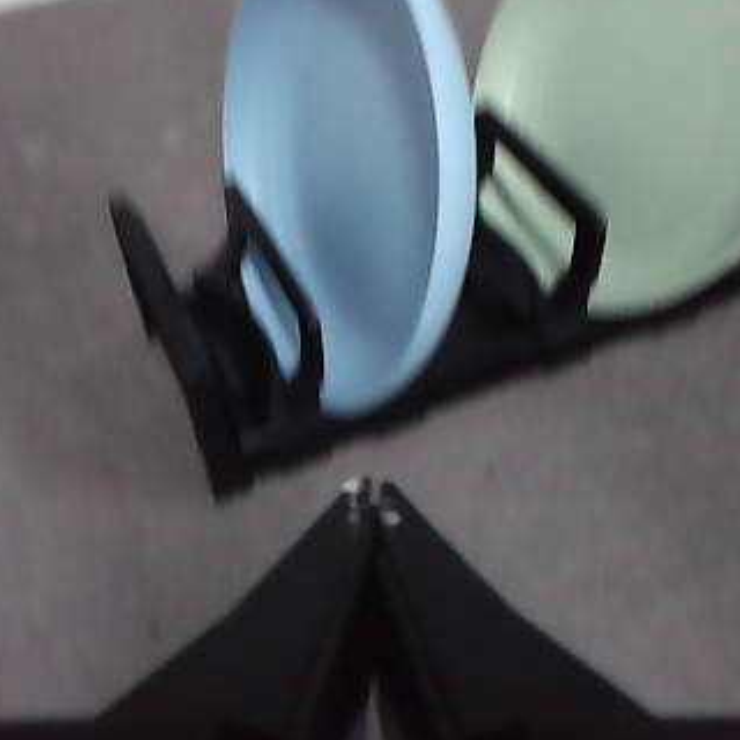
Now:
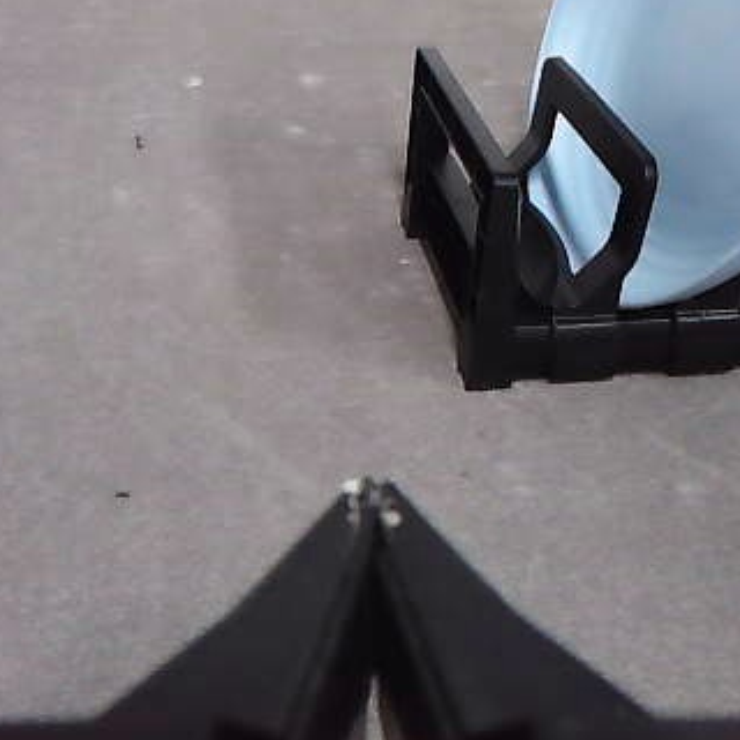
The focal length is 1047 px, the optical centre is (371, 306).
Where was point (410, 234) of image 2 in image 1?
[150, 338]
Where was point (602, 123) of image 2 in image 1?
[275, 256]
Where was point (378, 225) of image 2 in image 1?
[121, 332]
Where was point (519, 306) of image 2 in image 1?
[241, 425]
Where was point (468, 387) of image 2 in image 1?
[217, 497]
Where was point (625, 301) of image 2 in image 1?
[327, 408]
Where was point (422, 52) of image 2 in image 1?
[115, 202]
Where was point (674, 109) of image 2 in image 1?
[337, 206]
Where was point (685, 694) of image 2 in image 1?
out of view
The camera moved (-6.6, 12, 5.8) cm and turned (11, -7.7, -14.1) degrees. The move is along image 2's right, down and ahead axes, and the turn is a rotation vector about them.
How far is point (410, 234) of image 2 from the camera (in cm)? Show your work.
In image 1: (150, 338)
Lens distortion: small
Without the rotation = (150, 338) rotated by (-11, 7.7, 14.1) degrees = (264, 500)
Disparity in y = 500 - 234 = 266 px
Pixels from centre = 500 - 306 = 194 px
Depth = (focal length × move down - pixels from centre × move ahead) / disparity = (1047 × 12 - 194 × 5.8) / 266 = (12564 - 1125.2) / 266 = 11438.8 / 266 = 43.0 cm
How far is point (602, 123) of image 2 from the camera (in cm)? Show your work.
In image 1: (275, 256)
Lens distortion: small
Without the rotation = (275, 256) rotated by (-11, 7.7, 14.1) degrees = (405, 451)
Disparity in y = 451 - 123 = 328 px
Pixels from centre = 451 - 306 = 145 px
Depth = (focal length × move down - pixels from centre × move ahead) / disparity = (1047 × 12 - 145 × 5.8) / 328 = (12564 - 841) / 328 = 11723 / 328 = 35.7 cm
